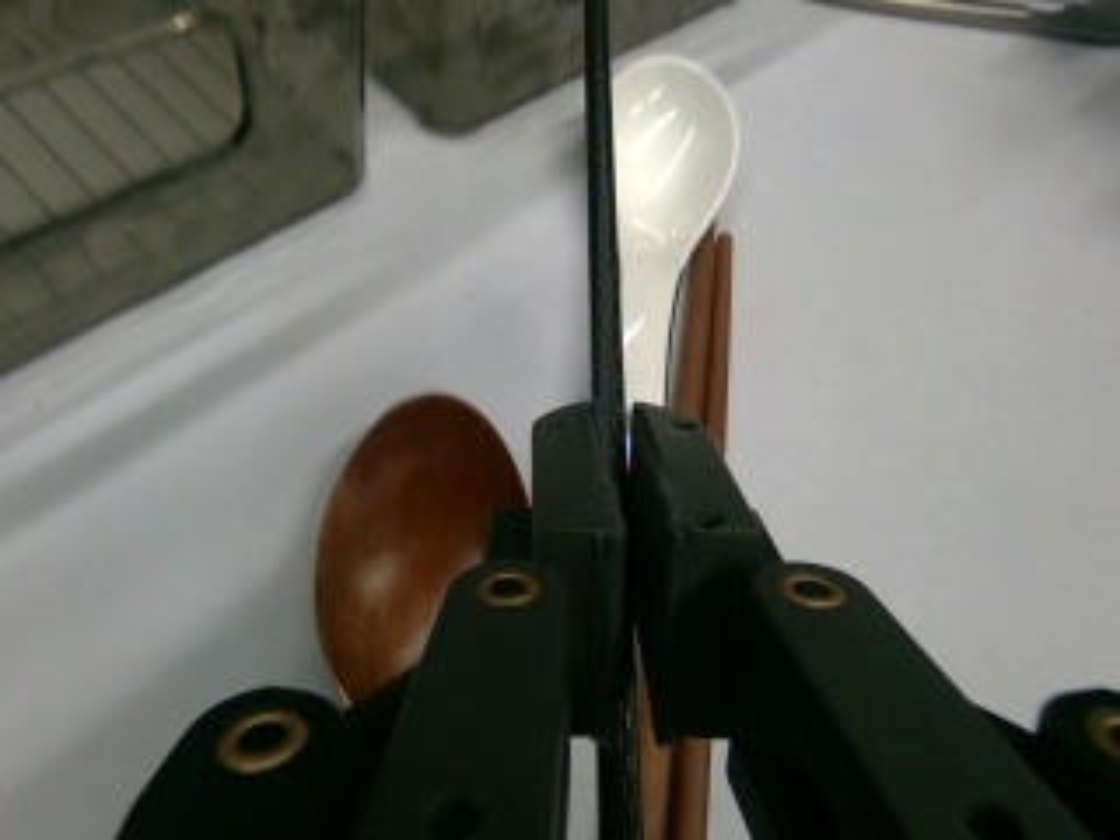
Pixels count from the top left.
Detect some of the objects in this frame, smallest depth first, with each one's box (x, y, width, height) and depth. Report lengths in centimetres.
1. brown wooden spoon: [315, 396, 213, 308]; 14.7 cm
2. white spoon: [612, 56, 126, 354]; 21.4 cm

